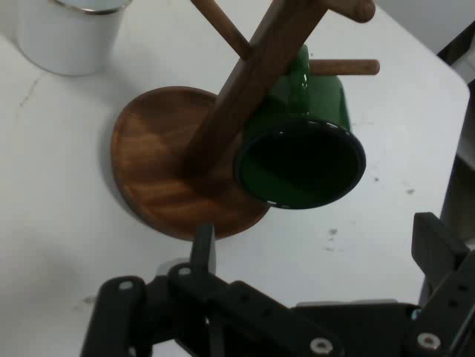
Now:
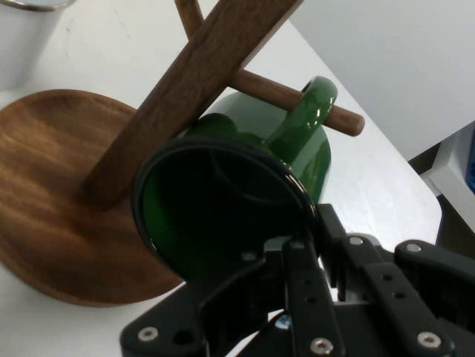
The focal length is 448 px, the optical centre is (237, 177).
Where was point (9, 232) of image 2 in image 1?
[127, 174]
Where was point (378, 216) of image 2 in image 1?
[404, 110]
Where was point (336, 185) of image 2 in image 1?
[362, 91]
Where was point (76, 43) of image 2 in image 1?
[128, 24]
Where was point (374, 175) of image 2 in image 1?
[397, 73]
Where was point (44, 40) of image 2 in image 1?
[111, 33]
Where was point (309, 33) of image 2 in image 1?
out of view
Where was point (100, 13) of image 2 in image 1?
out of view
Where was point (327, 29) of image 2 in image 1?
out of view
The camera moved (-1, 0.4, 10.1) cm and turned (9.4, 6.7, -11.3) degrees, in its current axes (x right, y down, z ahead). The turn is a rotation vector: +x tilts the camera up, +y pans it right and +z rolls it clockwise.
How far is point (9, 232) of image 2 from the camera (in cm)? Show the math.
Same point in image 1: (127, 174)
Lens distortion: small
Corrected for the turn = (127, 174) rotated by (-9.4, -6.7, 11.3) degrees = (64, 221)
Parallax in x = 64 − 9 = 55 px
Pixels from centre = 64 − 237 = -173 px
Depth = (focal length × move right − pixels from centre × move ahead) / parallax = (448 × (-1) − (-173) × 10.1) / 55 = (-448 − (-1747.3)) / 55 = 1299.3 / 55 = 23.6 cm
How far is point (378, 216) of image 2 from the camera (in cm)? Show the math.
Same point in image 1: (404, 110)
Lens distortion: small
Corrected for the turn = (404, 110) rotated by (-9.4, -6.7, 11.3) degrees = (348, 212)
Parallax in x = 348 − 378 = -30 px
Pixels from centre = 348 − 237 = 111 px
Depth = (focal length × move right − pixels from centre × move ahead) / parallax = (448 × (-1) − 111 × 10.1) / (-30) = (-448 − 1121.1) / (-30) = -1569.1 / (-30) = 52.3 cm
